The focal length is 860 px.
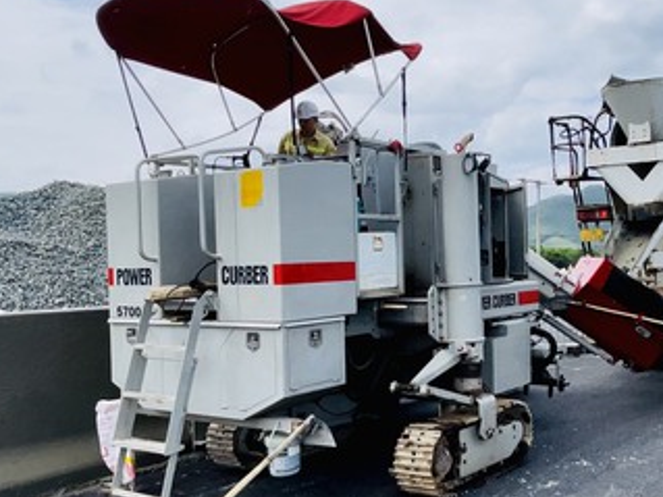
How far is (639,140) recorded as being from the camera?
1013cm

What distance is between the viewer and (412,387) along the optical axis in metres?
5.83

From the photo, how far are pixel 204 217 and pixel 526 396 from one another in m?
5.05

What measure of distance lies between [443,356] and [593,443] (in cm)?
204

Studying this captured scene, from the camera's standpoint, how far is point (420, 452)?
5.61m

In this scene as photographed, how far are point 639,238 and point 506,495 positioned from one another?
600 centimetres

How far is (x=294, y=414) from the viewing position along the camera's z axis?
560 cm

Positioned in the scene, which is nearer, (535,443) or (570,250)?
(535,443)

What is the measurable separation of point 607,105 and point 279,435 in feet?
22.5

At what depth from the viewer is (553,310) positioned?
813cm

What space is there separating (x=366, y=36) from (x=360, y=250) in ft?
5.03

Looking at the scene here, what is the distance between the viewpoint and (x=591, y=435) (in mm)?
7429

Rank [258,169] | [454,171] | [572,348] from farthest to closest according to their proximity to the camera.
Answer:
[572,348] → [454,171] → [258,169]

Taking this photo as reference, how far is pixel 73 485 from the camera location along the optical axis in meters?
6.34

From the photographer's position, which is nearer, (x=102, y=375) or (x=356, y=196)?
(x=356, y=196)

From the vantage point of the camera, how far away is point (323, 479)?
21.1 ft

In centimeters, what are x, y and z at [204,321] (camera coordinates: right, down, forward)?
(-76, 44, 541)

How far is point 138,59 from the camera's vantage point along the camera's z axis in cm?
644

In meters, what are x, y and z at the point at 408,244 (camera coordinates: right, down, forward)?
(0.57, -0.03, 6.30)

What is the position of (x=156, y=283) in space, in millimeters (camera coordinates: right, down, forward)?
(-1118, 228, 5835)

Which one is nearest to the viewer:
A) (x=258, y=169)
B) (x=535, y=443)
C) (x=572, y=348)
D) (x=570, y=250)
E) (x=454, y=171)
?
(x=258, y=169)

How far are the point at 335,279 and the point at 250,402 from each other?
34.5 inches
